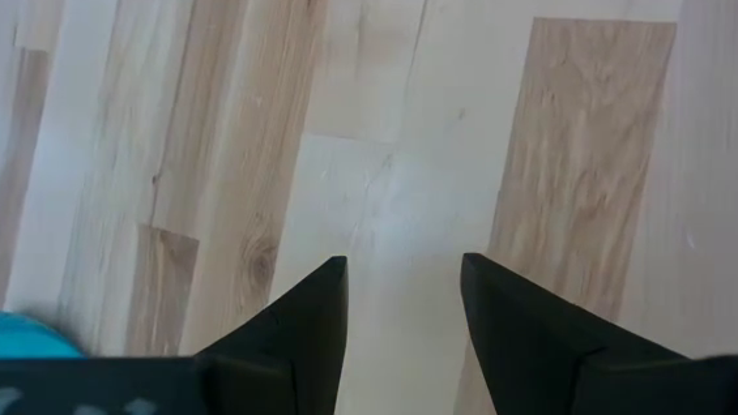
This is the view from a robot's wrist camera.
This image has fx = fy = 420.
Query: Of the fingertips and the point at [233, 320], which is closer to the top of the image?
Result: The fingertips.
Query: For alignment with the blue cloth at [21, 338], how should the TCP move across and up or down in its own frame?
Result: 0.19 meters to the left, 0.09 meters down.
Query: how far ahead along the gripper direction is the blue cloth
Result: 0.08 meters.
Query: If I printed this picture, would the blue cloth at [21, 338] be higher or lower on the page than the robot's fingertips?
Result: Lower.
